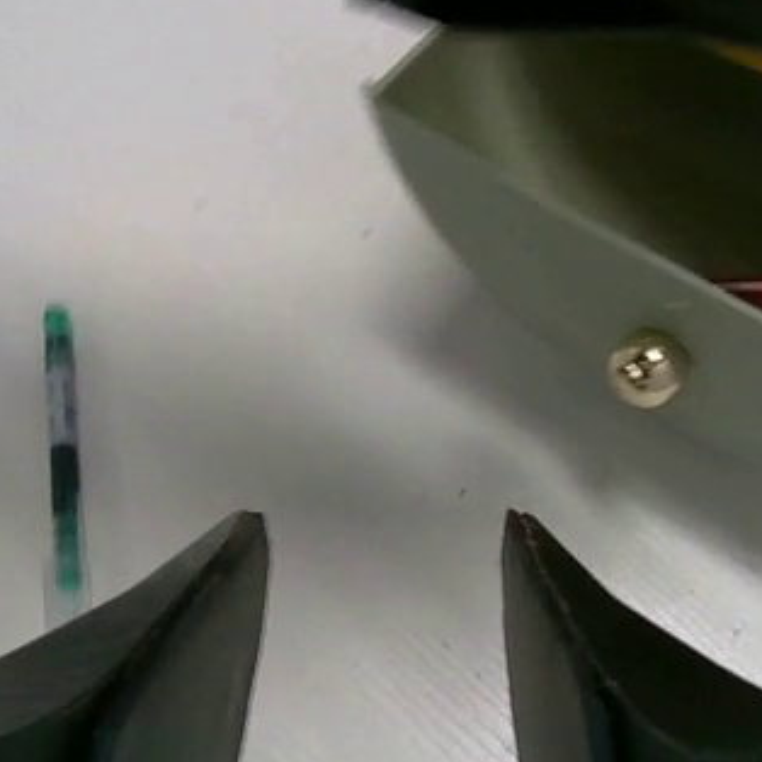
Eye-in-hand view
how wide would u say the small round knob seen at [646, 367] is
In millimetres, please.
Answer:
21 mm.
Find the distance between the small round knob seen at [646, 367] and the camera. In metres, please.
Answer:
0.266 m.
